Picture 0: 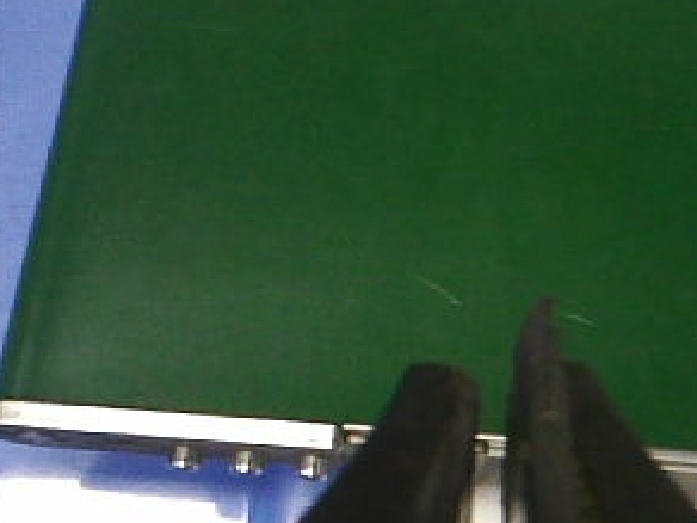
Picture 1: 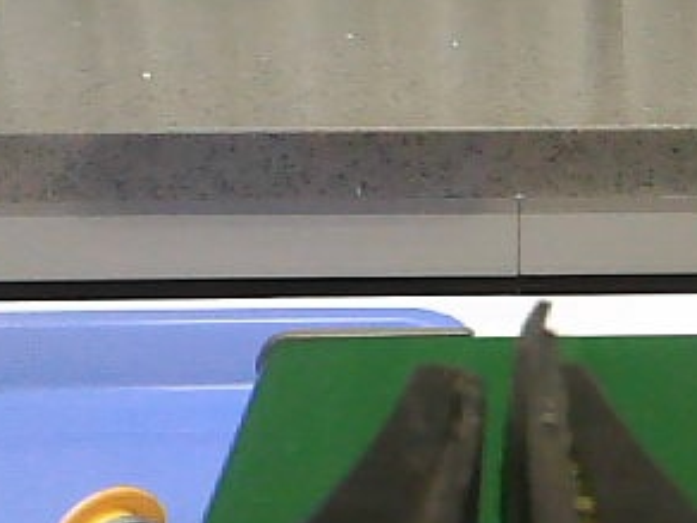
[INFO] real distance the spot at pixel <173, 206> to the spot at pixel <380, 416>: 0.275 m
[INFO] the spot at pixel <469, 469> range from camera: 0.098 m
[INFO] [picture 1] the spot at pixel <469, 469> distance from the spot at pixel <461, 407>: 0.008 m
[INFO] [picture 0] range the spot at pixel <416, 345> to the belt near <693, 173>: 0.084 m
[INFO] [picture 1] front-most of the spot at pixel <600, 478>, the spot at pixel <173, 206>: the spot at pixel <600, 478>
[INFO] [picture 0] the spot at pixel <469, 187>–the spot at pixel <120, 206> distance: 0.083 m
